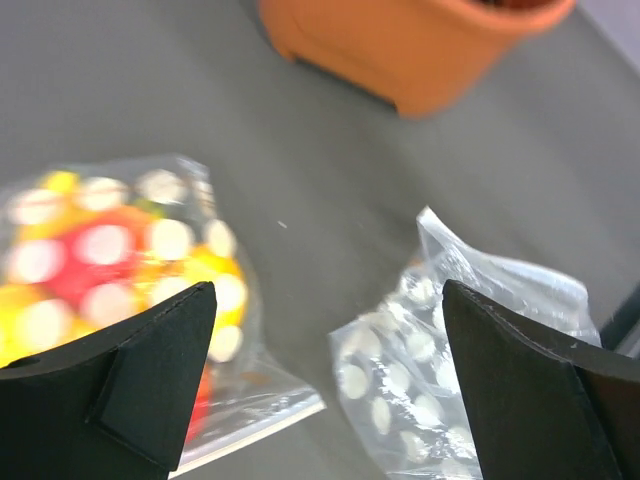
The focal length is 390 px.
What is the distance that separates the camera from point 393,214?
40.8 cm

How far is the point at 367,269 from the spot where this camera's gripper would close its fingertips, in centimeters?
24.4

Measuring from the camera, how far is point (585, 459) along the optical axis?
66mm

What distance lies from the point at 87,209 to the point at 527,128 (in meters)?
0.465

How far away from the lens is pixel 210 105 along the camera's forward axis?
0.398 m

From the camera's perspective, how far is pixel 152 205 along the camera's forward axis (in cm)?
27.9

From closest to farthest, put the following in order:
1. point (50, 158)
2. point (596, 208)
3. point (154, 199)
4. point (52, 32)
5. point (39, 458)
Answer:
point (39, 458) → point (154, 199) → point (50, 158) → point (52, 32) → point (596, 208)

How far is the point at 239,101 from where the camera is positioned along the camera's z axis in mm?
405

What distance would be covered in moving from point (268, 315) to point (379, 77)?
0.253 meters

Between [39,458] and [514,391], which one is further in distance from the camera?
[514,391]

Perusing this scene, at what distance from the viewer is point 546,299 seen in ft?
1.179

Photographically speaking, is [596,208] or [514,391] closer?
[514,391]

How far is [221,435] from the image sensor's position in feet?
0.931

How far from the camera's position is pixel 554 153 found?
18.23 inches

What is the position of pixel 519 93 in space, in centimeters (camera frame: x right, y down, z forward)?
(23.8, -18.0, 47.4)

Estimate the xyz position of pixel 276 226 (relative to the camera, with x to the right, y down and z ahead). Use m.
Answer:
(-0.048, -0.014, 0.382)

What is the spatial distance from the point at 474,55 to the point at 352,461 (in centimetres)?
36.2

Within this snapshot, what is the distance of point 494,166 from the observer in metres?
0.444

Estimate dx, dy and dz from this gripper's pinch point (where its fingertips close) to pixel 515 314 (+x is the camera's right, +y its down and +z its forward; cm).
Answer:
(5.5, 0.2, -3.6)

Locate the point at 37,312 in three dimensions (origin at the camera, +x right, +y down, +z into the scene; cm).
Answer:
(-17.6, 4.4, 23.7)

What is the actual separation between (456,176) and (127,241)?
335 millimetres

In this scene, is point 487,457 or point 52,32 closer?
point 487,457

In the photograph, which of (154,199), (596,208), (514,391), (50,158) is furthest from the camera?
(596,208)

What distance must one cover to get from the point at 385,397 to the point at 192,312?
0.263 m

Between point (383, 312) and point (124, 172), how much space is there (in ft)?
0.801

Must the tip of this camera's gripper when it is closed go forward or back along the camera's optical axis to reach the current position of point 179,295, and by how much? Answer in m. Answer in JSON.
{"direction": "back", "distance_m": 0.021}

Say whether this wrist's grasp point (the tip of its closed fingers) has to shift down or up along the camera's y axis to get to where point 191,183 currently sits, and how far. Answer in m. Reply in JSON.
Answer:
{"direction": "up", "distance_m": 0.063}
